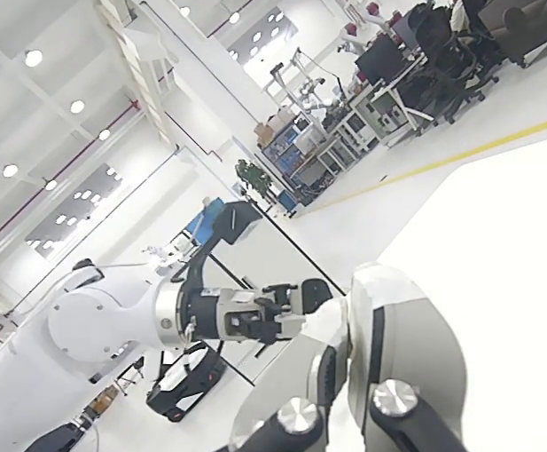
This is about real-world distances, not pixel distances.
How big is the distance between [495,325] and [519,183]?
0.25 metres

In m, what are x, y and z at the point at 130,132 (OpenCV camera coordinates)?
(-1.960, -1.317, 6.533)

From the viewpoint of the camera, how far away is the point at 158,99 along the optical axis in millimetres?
5836

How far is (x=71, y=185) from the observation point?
6344 millimetres

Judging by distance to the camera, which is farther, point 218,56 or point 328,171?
point 328,171

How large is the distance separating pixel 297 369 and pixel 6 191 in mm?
6665

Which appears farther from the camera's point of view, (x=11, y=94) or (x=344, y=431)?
(x=11, y=94)

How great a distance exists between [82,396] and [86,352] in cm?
6.8

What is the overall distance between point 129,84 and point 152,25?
53.11 inches

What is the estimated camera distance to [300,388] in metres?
0.09

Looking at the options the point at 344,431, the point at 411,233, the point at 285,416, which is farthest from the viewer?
the point at 411,233

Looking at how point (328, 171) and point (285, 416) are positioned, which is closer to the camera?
point (285, 416)

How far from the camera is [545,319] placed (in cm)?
28.8

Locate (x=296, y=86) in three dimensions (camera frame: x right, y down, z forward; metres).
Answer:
(0.384, -1.921, 6.214)

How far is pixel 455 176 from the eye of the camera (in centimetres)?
70.8

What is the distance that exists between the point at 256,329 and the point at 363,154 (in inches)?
221.63

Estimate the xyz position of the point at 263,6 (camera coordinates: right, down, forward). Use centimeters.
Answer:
(-7.4, -303.0, 641.3)

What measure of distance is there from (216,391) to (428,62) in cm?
355.1

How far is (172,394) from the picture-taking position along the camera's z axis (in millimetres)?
2972

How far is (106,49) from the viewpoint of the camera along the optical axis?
17.957ft

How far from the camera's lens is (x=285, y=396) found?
90 millimetres

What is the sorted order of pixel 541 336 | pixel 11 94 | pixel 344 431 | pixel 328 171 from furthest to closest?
pixel 328 171
pixel 11 94
pixel 344 431
pixel 541 336

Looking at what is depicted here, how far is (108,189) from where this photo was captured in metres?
6.42
